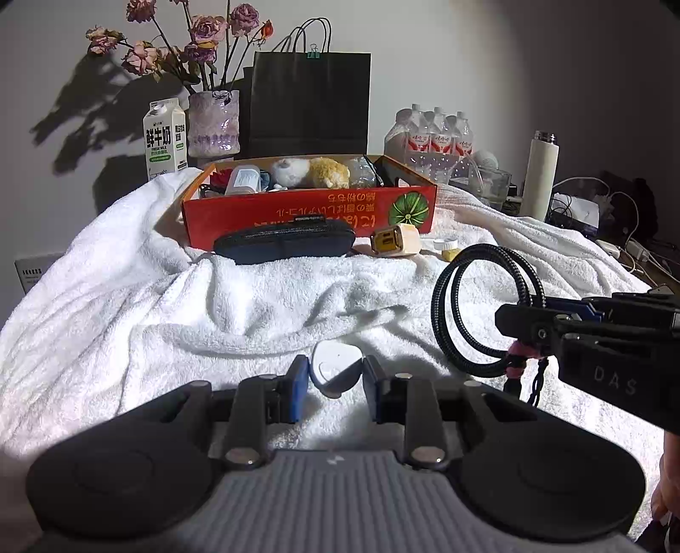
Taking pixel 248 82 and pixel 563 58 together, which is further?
pixel 563 58

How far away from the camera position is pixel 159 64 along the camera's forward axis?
0.43 meters

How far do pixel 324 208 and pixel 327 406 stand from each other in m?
0.25

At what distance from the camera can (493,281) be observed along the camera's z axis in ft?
0.98

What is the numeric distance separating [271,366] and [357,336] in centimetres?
6.6

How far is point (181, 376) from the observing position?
0.20m

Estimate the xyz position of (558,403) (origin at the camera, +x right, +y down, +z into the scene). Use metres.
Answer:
(0.157, 0.084, 0.175)

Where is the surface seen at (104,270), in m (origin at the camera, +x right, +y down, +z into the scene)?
(-0.284, -0.018, 0.311)

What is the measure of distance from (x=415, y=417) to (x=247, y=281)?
0.24 metres

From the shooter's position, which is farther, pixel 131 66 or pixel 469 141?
pixel 469 141

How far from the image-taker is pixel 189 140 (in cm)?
57.4

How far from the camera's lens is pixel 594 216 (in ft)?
1.82

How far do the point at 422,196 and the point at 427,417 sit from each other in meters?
0.36

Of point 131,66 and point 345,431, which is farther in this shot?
point 131,66

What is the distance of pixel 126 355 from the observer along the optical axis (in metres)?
0.19

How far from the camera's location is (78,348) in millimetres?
198

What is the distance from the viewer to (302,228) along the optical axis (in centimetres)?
29.1

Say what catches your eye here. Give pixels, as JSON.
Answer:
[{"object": "small white case", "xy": [334, 367]}]
